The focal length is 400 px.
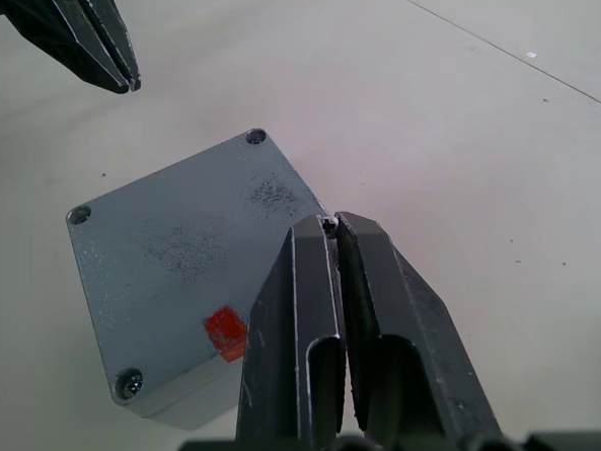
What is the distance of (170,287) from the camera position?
115mm

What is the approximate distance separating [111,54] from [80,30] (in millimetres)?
10

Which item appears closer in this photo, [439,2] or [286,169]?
[286,169]

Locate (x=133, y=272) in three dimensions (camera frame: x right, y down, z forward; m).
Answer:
(-0.050, 0.014, 0.119)

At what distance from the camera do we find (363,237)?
3.08 inches

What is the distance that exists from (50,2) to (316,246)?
0.110 metres

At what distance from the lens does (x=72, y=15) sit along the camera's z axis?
11.5 cm

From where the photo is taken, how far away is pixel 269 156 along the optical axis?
0.143 meters

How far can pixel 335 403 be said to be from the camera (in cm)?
6.6

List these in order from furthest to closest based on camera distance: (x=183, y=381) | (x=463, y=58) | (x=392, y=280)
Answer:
1. (x=463, y=58)
2. (x=183, y=381)
3. (x=392, y=280)

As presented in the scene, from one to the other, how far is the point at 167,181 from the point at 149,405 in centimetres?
7.2

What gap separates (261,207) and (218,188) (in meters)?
0.018

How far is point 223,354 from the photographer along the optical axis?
0.104m

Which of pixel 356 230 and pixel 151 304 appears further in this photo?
pixel 151 304

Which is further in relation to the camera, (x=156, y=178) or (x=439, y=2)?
(x=439, y=2)

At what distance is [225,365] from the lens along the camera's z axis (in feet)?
0.363

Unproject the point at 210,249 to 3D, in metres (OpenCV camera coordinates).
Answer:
(-0.028, 0.007, 0.121)

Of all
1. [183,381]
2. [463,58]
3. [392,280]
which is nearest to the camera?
[392,280]

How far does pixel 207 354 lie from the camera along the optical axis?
0.103 m

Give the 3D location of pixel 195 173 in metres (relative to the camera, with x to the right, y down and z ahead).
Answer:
(-0.037, -0.018, 0.140)

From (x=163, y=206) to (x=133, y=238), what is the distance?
0.048 feet

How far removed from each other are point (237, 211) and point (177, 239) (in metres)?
0.021

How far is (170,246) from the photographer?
0.403 feet
